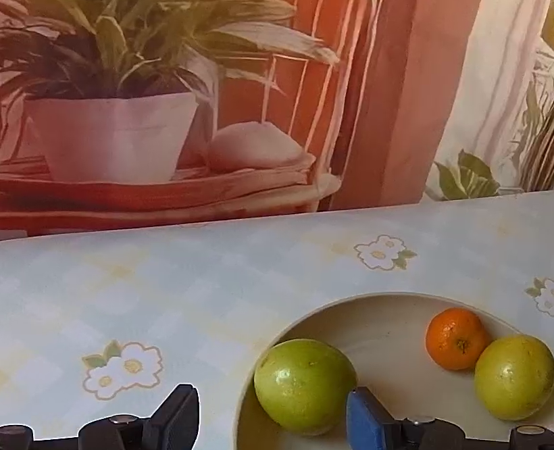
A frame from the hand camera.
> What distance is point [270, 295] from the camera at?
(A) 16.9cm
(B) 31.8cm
(B)
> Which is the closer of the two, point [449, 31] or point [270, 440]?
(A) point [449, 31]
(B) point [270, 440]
(B)
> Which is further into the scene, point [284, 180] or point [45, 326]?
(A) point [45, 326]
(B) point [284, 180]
(B)
